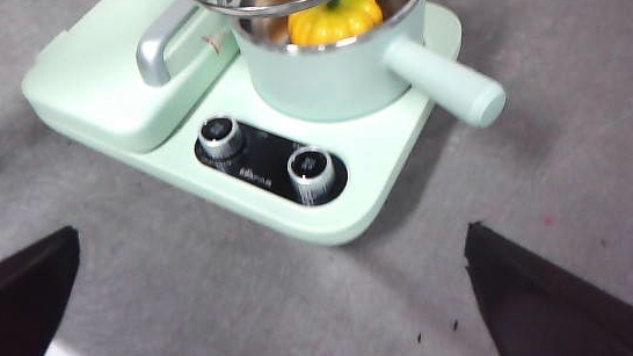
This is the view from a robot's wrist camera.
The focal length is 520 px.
Query: To line the gripper up with the pumpkin along the image's horizontal axis, should it move left or right?
Result: Right
Query: Seen in this image, does the gripper lie left or right of the knob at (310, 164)?
Result: Left
Query: Say the robot moves its gripper 10 cm forward in the direction it's pointing. Would the fingertips end up past where they'd be level with the knob? (Y/N)
Result: N
Query: From what you can see on screen, is the pumpkin up or down from the knob?
Result: Up
